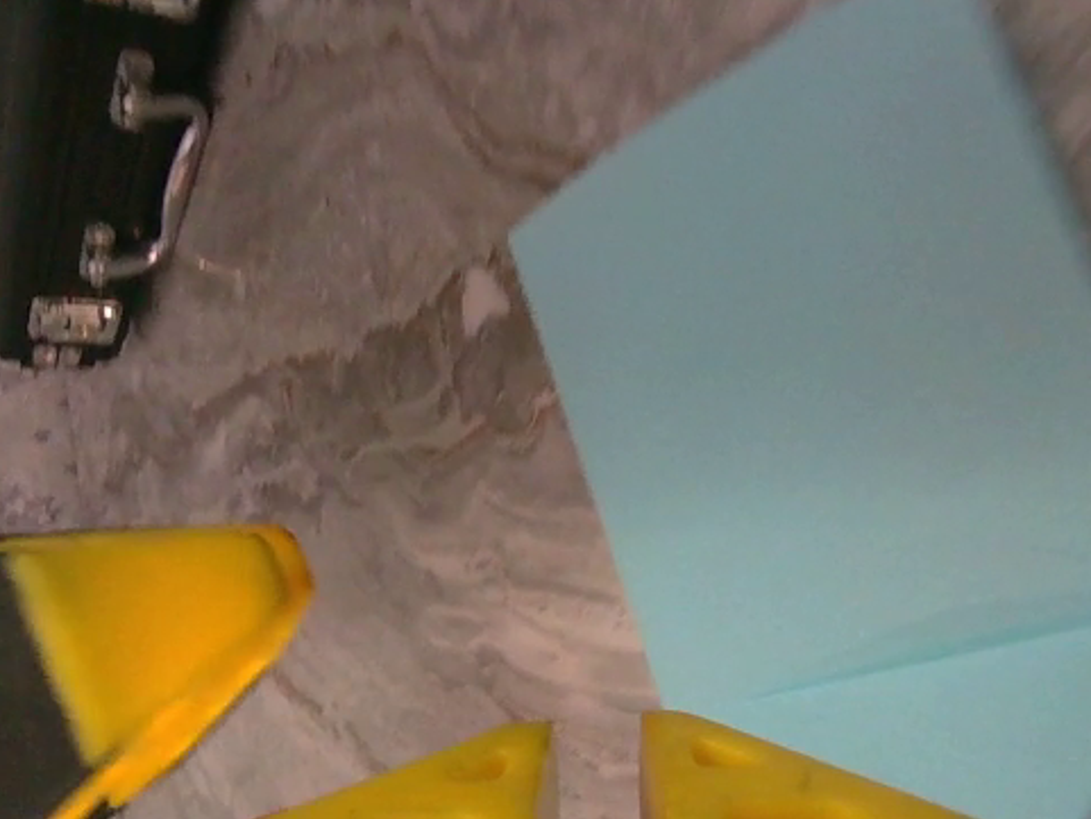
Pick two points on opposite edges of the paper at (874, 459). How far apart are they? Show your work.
Physical size ~ 13.9 cm
Opposite edges: (728, 74), (1011, 818)
Size in pixels = sqrt((1011 - 728)**2 + (818 - 74)**2) = 796 px
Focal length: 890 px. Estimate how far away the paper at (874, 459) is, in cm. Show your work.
Distance from the camera = focal length * physical size / size in pixels = 890 * 13.9 / 796 = 15.5 cm
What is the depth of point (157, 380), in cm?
47.1
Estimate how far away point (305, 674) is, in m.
0.346
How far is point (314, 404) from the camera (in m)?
0.323
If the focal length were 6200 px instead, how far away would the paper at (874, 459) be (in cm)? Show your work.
Distance from the camera = focal length * physical size / size in pixels = 6200 * 13.9 / 796 = 108.3 cm
